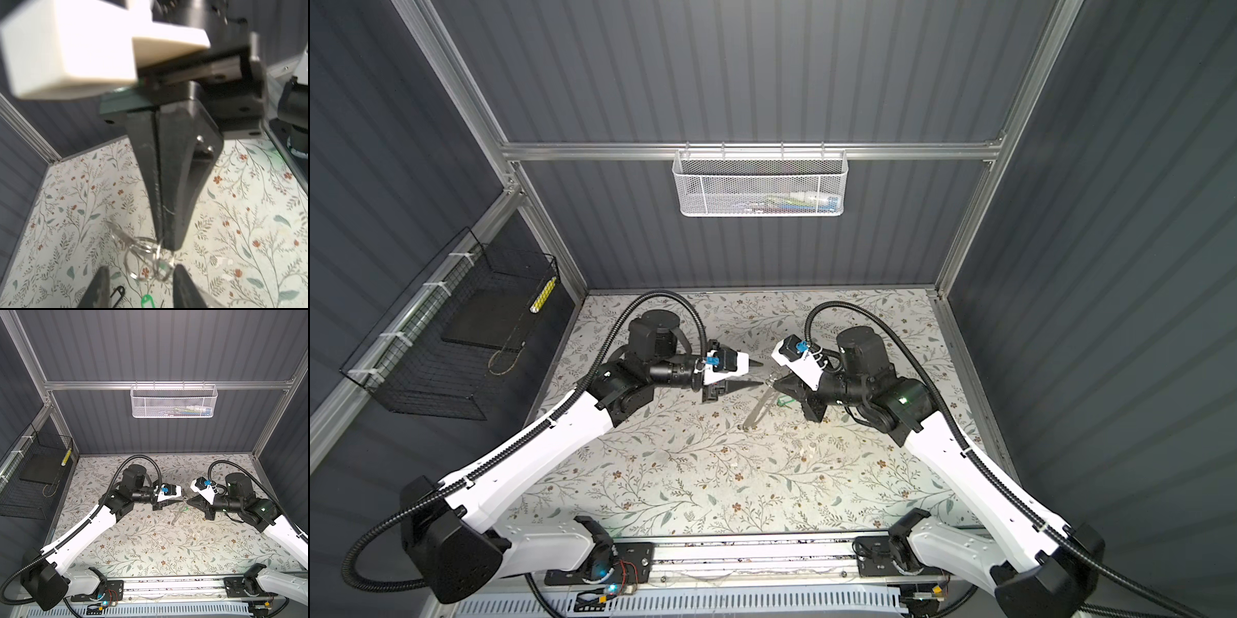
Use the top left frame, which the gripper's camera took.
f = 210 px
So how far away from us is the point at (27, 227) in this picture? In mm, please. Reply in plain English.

The point at (27, 227) lies at roughly 595 millimeters from the camera.

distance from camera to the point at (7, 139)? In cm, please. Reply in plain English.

Relative to the camera, the point at (7, 139) sits at a depth of 66.1 centimeters.

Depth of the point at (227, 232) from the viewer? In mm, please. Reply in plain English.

The point at (227, 232) is at a depth of 394 millimeters.

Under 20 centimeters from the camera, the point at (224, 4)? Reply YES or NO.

YES

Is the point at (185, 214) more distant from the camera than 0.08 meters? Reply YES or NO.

YES

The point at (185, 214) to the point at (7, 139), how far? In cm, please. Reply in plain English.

The vector from the point at (185, 214) to the point at (7, 139) has a length of 74.4 centimeters.

